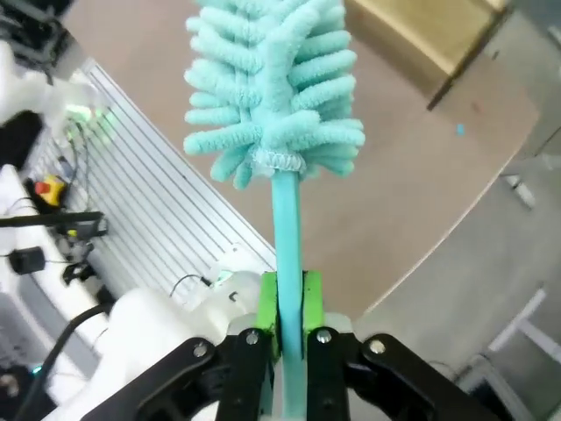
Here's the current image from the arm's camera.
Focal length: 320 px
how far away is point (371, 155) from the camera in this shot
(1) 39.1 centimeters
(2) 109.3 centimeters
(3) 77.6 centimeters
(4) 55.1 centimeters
(4) 55.1 centimeters
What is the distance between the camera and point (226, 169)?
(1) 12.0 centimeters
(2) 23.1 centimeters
(1) 12.0 centimeters
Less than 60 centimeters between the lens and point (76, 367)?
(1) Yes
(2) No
(2) No
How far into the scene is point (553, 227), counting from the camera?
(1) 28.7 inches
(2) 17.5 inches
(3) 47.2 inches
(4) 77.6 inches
(3) 47.2 inches
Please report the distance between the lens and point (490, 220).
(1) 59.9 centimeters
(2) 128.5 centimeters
(2) 128.5 centimeters
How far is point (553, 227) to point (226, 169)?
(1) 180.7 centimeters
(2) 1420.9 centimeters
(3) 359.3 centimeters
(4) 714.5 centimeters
(1) 180.7 centimeters
